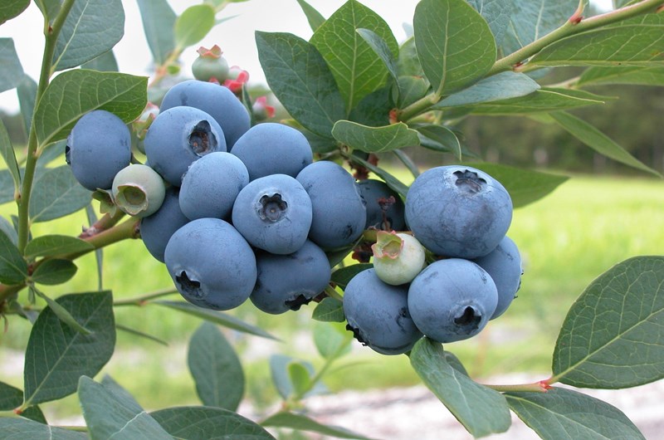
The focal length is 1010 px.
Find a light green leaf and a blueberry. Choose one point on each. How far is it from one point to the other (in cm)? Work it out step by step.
Light green leaf: pixel (86, 100), depth: about 16.7 cm
Blueberry: pixel (458, 211), depth: about 15.3 cm
Gap in the image plane: about 6.3 cm
Depth gap = 16.7 - 15.3 = 1.4 cm
Total distance = sqrt(gap in the image plane^2 + depth gap^2) = sqrt(6.3^2 + 1.4^2) = 6.5 cm
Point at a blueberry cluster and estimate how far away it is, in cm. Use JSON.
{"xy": [438, 265], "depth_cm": 15.3}
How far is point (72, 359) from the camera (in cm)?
19.3
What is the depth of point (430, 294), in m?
0.150
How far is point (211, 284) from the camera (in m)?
0.155
